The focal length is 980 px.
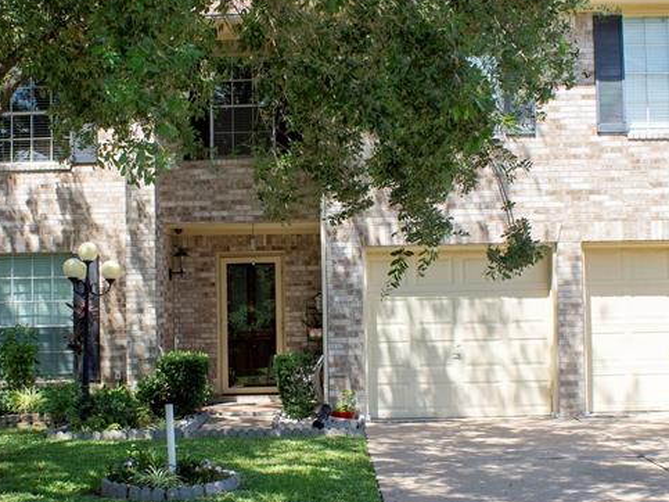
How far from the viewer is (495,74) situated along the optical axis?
7.82 m

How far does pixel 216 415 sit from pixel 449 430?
3212mm

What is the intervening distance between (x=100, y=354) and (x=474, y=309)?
17.5 feet

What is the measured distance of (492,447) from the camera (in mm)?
11147

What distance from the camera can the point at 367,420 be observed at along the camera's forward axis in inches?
520

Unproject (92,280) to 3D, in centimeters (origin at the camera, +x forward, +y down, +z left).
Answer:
(1391, 43, 351)

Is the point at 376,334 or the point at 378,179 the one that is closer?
the point at 378,179

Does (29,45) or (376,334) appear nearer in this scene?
(29,45)

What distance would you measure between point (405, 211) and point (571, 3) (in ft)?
7.80

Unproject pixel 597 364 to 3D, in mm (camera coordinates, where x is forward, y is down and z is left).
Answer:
(13648, 1552, -3583)

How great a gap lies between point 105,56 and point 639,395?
10091 mm

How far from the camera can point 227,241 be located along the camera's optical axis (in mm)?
15795

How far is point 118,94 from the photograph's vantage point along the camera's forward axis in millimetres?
5712

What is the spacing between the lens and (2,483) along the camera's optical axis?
843cm

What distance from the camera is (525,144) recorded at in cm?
1351

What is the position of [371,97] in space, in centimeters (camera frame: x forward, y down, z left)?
(718, -111, -26)

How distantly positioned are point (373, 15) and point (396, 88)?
3.21 feet

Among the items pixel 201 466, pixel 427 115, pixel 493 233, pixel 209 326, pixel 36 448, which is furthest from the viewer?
pixel 209 326

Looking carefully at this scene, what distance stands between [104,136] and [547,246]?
653 centimetres

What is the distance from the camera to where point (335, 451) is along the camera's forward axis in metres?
10.6

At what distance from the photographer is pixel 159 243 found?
1408 centimetres

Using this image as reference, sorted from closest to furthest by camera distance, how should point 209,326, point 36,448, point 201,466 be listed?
point 201,466, point 36,448, point 209,326
